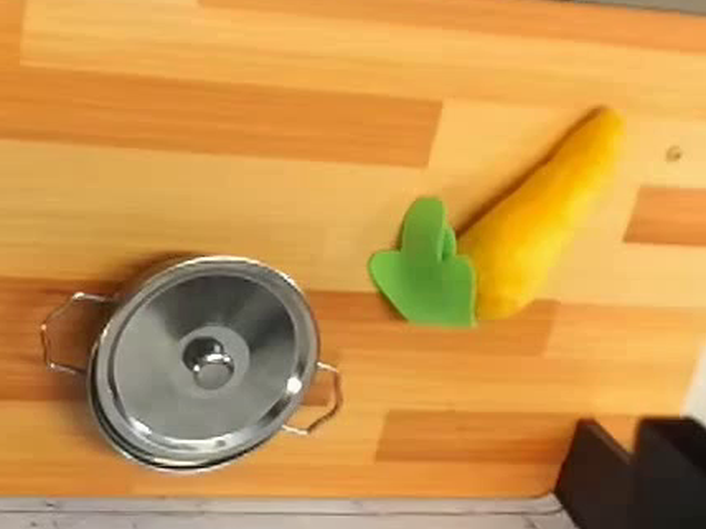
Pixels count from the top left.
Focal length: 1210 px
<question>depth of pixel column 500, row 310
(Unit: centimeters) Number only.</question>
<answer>60.3</answer>
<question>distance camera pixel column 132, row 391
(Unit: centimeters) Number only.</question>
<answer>52.9</answer>
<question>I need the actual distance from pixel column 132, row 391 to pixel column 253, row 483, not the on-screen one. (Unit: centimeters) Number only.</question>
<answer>11.1</answer>
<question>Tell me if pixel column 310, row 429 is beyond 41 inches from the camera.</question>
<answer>No</answer>
